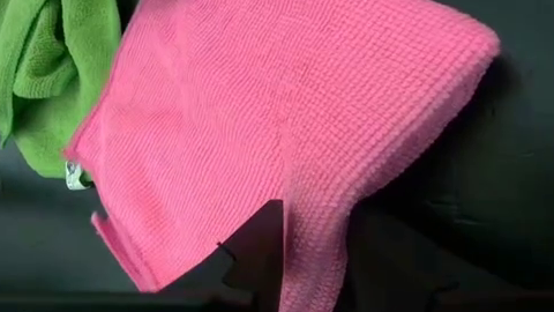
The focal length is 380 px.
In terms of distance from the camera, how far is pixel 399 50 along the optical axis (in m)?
0.09

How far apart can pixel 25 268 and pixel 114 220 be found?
16.6 cm

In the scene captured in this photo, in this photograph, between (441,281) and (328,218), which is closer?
(441,281)

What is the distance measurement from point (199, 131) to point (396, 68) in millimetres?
83

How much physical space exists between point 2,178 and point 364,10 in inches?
14.55

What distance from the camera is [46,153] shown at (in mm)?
261

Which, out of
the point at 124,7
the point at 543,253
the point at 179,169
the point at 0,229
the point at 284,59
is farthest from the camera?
the point at 0,229

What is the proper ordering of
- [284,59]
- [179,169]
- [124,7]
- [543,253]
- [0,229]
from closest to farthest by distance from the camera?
[543,253], [284,59], [179,169], [124,7], [0,229]

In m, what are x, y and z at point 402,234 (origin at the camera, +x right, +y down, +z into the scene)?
(0.027, 0.017, 0.080)

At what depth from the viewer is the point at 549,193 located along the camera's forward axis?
0.09 m

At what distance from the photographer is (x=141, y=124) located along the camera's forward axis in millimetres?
178

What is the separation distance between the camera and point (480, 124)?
0.329 ft

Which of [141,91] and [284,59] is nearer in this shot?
[284,59]

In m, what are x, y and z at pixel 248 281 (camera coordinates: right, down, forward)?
(-0.005, 0.020, 0.060)

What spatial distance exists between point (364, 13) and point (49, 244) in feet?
0.88

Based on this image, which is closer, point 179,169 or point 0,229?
point 179,169

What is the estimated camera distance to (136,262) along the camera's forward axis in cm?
17.2

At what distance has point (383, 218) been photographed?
89 mm

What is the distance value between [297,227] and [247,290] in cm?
4.7

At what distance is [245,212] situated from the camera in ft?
0.42

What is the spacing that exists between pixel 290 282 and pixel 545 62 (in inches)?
3.44

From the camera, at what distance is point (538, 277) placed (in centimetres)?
8.9

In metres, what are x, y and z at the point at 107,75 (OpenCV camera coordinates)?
(-0.100, -0.047, 0.221)
